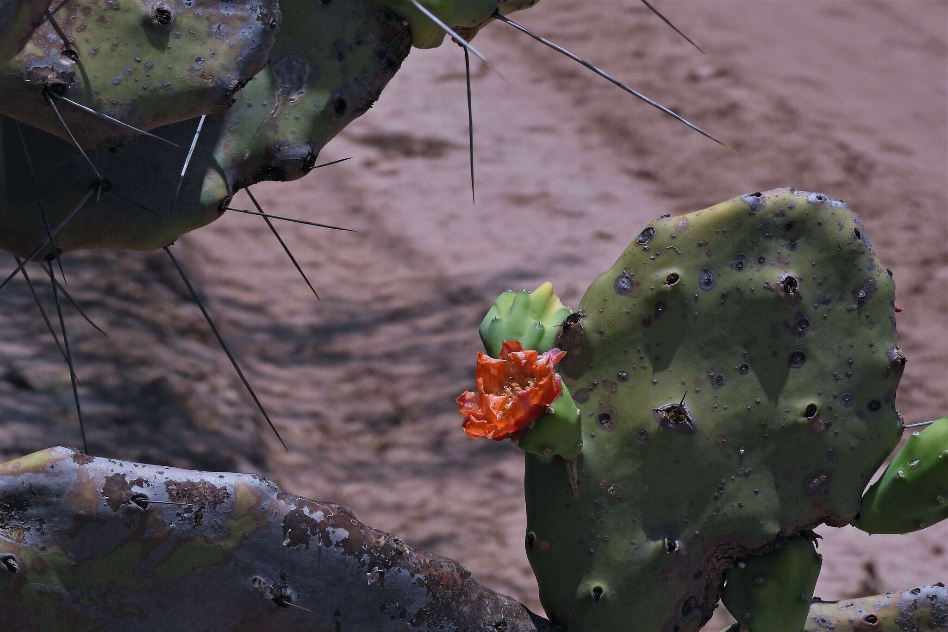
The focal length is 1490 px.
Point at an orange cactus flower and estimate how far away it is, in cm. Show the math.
Pixel: (510, 391)
Edge pixels: (464, 432), (558, 349)
Span in the image = sqrt((558 - 464)**2 + (432 - 349)**2) = 125 px
True span ~ 3.5 cm
Depth = focal length * true span / span in the image = 1490 * 3.5 / 125 = 41.7 cm
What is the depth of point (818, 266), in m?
0.441
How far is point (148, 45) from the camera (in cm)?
40.1
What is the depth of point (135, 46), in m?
0.399
